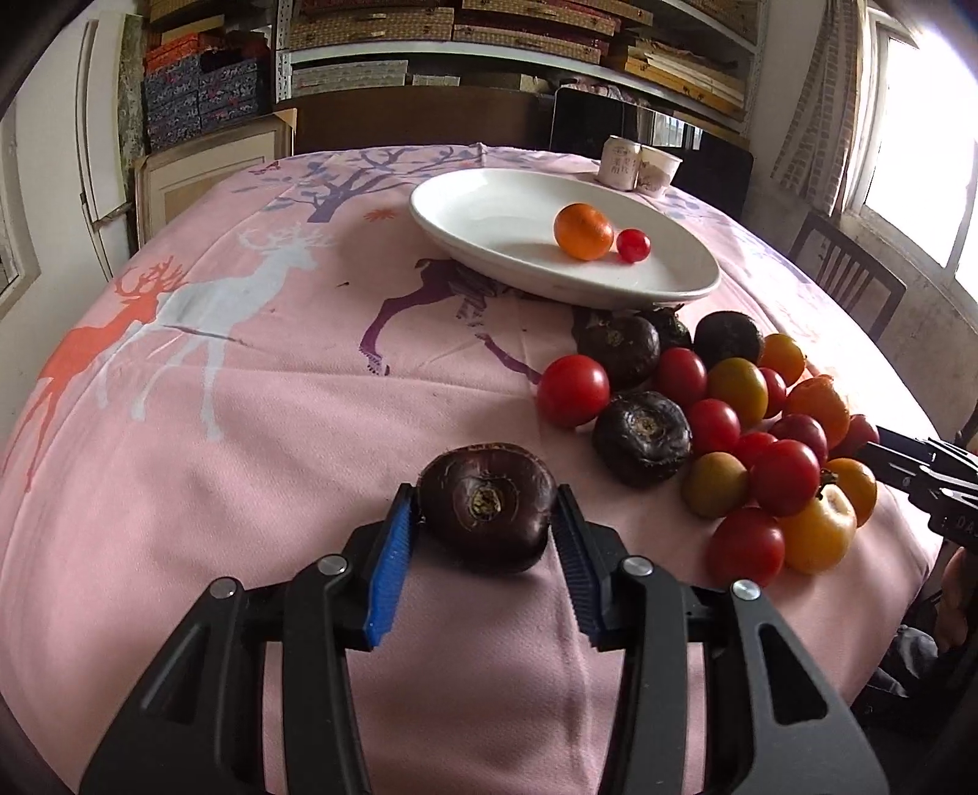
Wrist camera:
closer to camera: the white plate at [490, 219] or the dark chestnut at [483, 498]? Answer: dark chestnut
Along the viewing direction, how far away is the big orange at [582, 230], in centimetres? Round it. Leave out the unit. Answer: 24
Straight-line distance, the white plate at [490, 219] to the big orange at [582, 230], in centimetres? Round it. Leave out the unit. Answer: 10
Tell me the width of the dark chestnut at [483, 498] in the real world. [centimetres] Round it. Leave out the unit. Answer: 4
